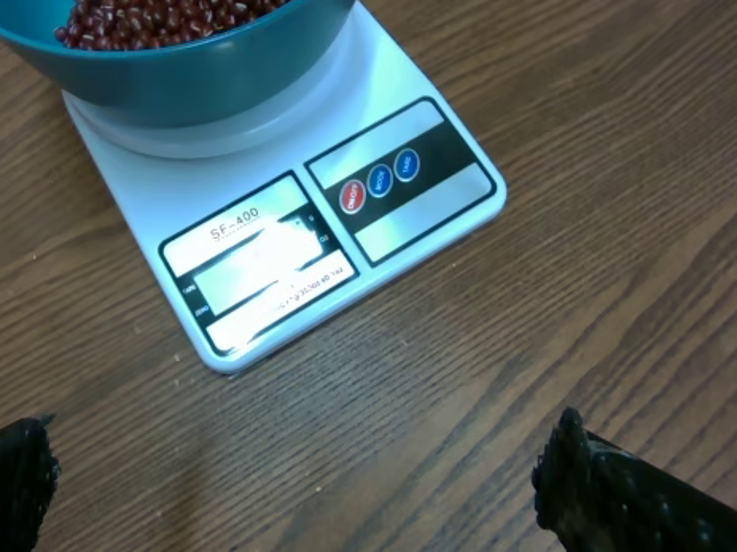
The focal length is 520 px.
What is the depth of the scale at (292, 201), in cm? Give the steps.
Actual span ≈ 15.1 cm
Edge pixels: (138, 240), (426, 77)
Span in the image = √((426 - 138)² + (240 - 77)²) = 331 px
Distance = focal length × actual span / span in the image = 520 × 15.1 / 331 = 23.7 cm
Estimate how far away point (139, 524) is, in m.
0.202
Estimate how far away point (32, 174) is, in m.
0.262
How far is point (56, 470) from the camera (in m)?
0.099
